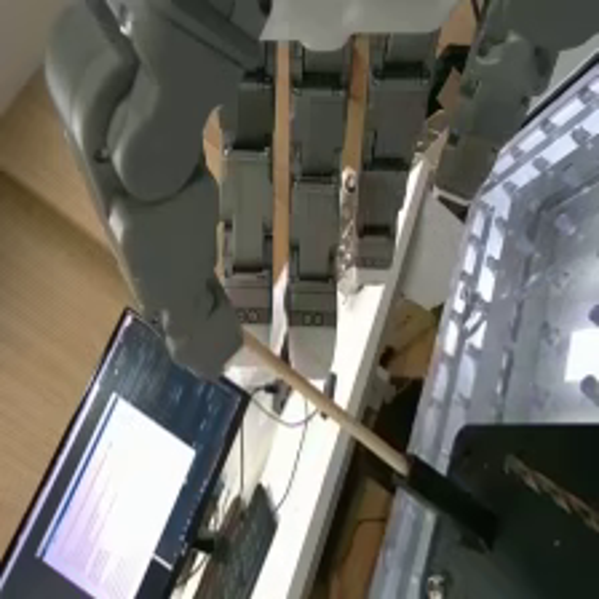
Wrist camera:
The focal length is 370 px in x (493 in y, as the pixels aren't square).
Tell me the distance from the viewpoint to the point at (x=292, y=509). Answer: I'd estimate 55.8 cm.
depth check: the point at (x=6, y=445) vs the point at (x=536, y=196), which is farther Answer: the point at (x=6, y=445)
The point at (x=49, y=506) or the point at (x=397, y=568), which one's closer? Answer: the point at (x=397, y=568)
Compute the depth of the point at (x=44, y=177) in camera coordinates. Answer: About 224.4 cm.
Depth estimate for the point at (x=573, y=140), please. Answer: I'd estimate 22.0 cm.
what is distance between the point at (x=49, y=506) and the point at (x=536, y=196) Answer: They're about 93.0 cm apart.
